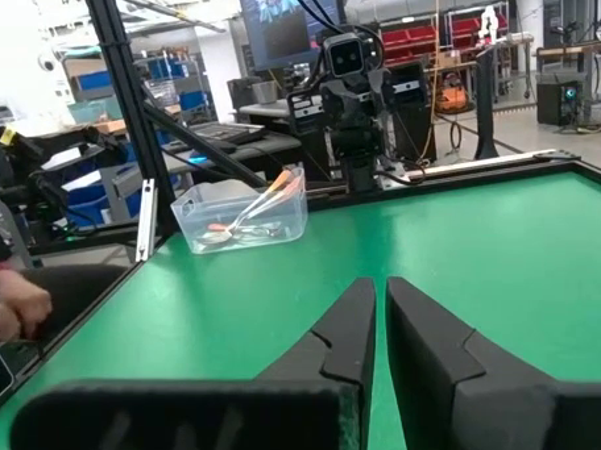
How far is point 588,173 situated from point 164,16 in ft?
14.545

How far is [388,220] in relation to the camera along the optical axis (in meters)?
0.657

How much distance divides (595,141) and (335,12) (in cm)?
350.1

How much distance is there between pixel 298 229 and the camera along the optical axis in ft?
2.171

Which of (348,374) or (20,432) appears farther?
(348,374)

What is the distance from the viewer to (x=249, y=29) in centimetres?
158.2

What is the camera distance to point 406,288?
0.310 feet

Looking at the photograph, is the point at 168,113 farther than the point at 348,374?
Yes

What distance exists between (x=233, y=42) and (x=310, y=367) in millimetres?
4626

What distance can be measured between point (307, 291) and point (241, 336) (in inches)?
3.79

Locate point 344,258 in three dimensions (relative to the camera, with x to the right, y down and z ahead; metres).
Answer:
(0.058, 0.044, 0.555)

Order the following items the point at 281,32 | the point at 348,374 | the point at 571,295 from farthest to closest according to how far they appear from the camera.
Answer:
the point at 281,32, the point at 571,295, the point at 348,374

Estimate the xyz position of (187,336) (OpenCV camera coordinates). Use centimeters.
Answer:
(-11.4, 11.4, 45.2)

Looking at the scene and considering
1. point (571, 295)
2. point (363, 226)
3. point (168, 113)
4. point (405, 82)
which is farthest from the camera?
point (168, 113)

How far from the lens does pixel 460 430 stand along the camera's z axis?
54 millimetres

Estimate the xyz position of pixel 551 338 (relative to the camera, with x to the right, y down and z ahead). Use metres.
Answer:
(0.204, 0.093, 0.330)

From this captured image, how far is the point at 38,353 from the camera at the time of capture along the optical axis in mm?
479

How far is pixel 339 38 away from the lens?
57.3cm

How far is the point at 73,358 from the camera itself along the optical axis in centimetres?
46.0

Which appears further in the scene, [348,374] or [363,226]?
[363,226]

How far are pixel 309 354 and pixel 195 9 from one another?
4767 mm

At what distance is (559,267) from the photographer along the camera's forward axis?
42.7 centimetres

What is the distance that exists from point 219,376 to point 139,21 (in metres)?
4.604
